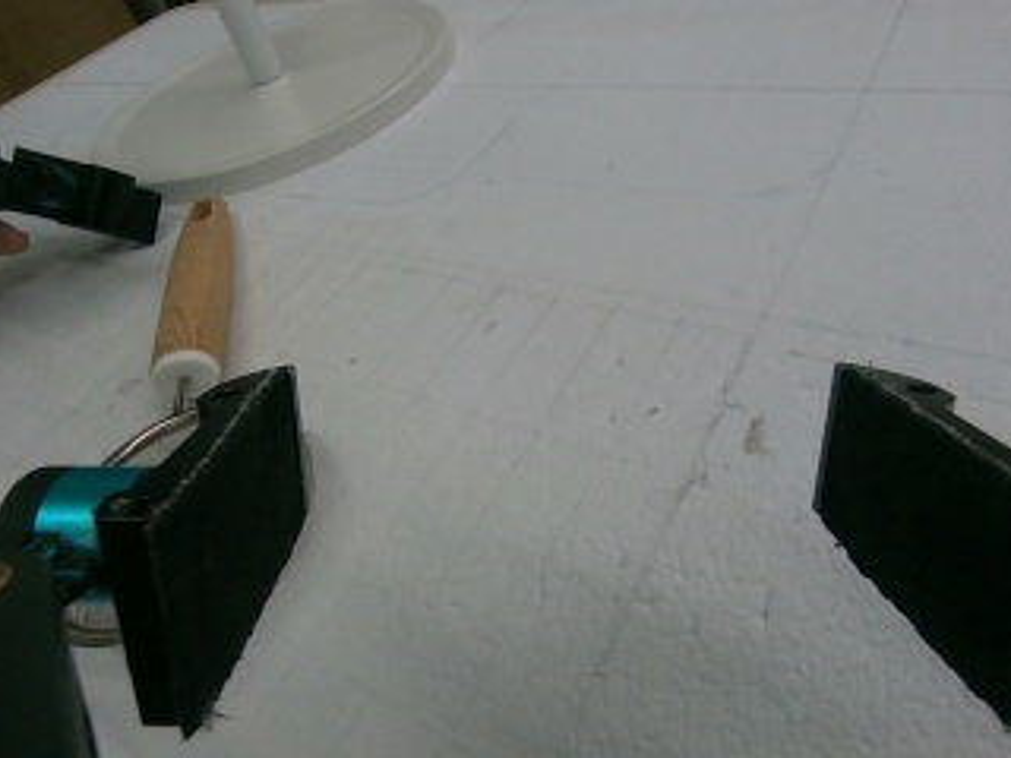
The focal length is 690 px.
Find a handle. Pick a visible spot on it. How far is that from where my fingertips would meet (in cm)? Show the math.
Where the fingertips would meet: pixel (543, 418), depth ≈ 11.2 cm
Handle: pixel (194, 311), depth ≈ 22.1 cm
Forward = object depth - fingertip depth = 22.1 - 11.2 = 10.9 cm
Right of the fingertips ≈ -10.4 cm
Down from the fingertips ≈ -2.8 cm
Total distance = sqrt(forward^2 + right^2 + down^2) = sqrt(10.9^2 + (-10.4)^2 + (-2.8)^2) = 15.3 cm
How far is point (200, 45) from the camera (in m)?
0.51
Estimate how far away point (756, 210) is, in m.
0.21
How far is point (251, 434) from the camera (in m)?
0.09
